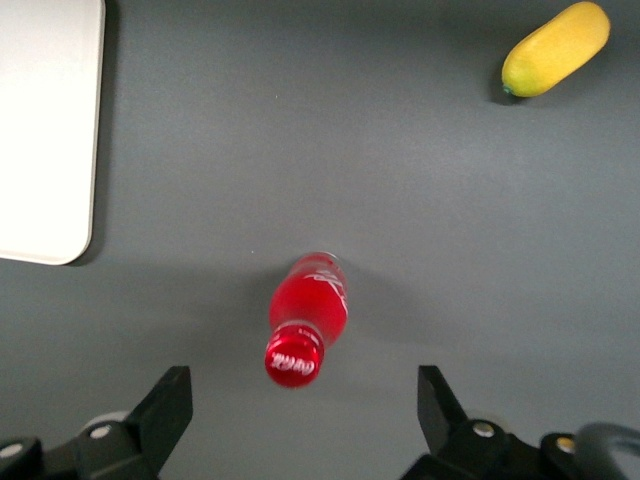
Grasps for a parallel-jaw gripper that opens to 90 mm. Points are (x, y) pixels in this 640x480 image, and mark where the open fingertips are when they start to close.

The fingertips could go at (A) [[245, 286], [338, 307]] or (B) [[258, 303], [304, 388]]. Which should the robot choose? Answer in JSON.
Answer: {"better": "B", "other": "slips"}

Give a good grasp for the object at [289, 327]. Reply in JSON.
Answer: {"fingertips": [[254, 320], [346, 340]]}

